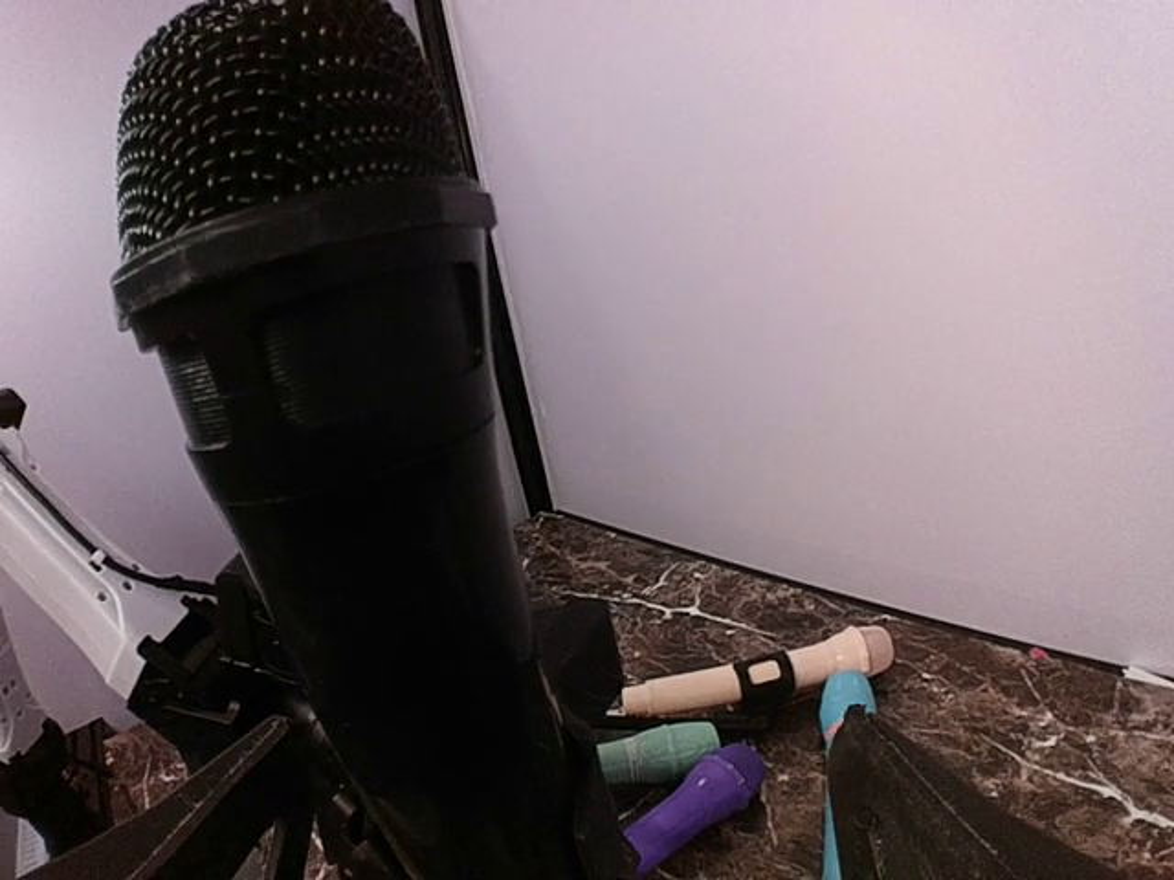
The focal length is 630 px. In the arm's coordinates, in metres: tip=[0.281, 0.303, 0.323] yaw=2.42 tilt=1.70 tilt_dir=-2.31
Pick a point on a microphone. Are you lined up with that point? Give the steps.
Microphone: at (303, 224)
Spot straight below the gripper: (572, 760)
Offset right in the picture ≈ -0.011 m
Offset up in the picture ≈ -0.016 m, after correcting for the viewing angle (in raw pixels, the point is above the landing spot)
Picture right, in the arm's axes = (cos(yaw), sin(yaw)) = (cos(2.42), sin(2.42)) = (-0.751, 0.661)
Picture up, in the arm's axes = (-sin(yaw), cos(yaw)) = (-0.661, -0.751)
Move = offset right × picture right + offset up × picture up = -0.011 × (-0.751, 0.661) + (-0.016) × (-0.661, -0.751) = (0.019, 0.005) m
New position = tip + move = (0.281, 0.303) + (0.019, 0.005) = (0.300, 0.308) m
Distance to move = √(0.019² + 0.005²) = 0.01965 m
Lined up (within 0.02 m)? 0.01965 < 0.02, so yes
